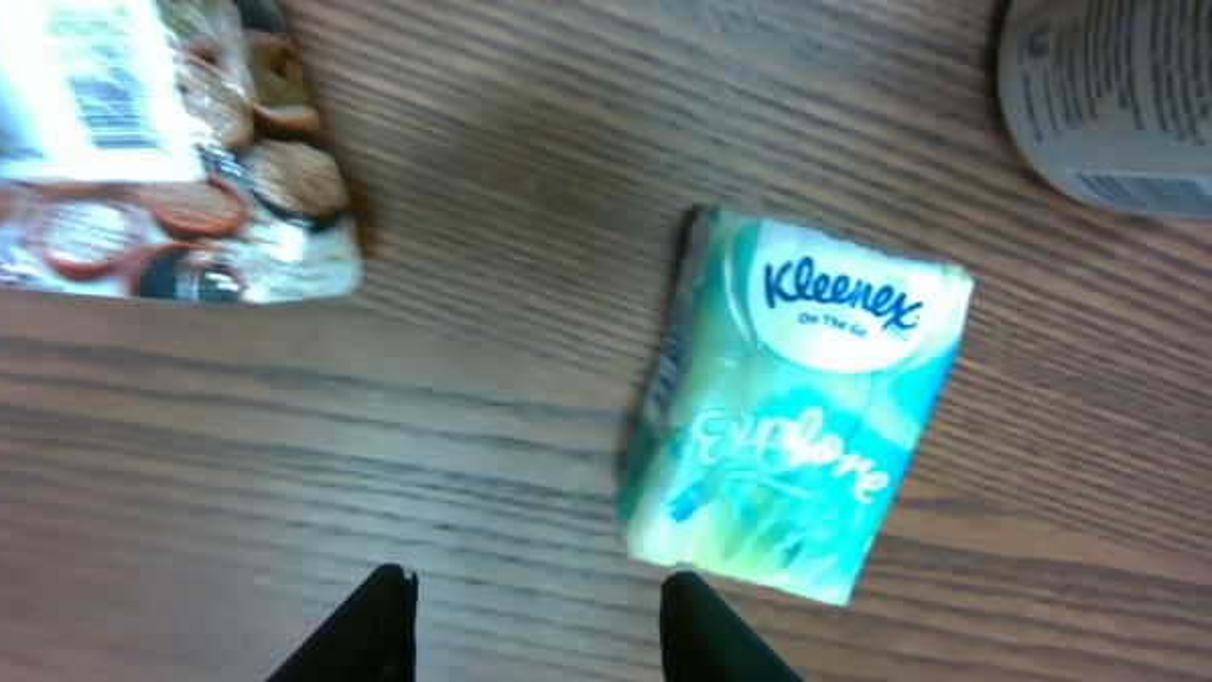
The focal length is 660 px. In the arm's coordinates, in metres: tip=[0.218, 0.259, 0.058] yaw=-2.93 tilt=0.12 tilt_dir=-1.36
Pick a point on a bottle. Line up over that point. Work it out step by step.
Bottle: pixel (1105, 72)
Going straight down, the gripper lands at: (557, 420)
Offset right in the image ≈ 0.087 m
Offset up in the image ≈ 0.074 m
Image right, in the arm's axes = (cos(yaw), sin(yaw)) = (cos(-2.93), sin(-2.93)) = (-0.978, -0.210)
Image up, in the arm's axes = (-sin(yaw), cos(yaw)) = (0.210, -0.978)
Move = offset right * image right + offset up * image up = 0.087 * (-0.978, -0.210) + 0.074 * (0.210, -0.978) = (-0.070, -0.091) m
New position = tip + move = (0.218, 0.259) + (-0.070, -0.091) = (0.148, 0.168) m
Length of the move = sqrt((-0.070)^2 + (-0.091)^2) = 0.115 m
Lined up before the move (within 0.02 m)? 0.115 >= 0.02, so no
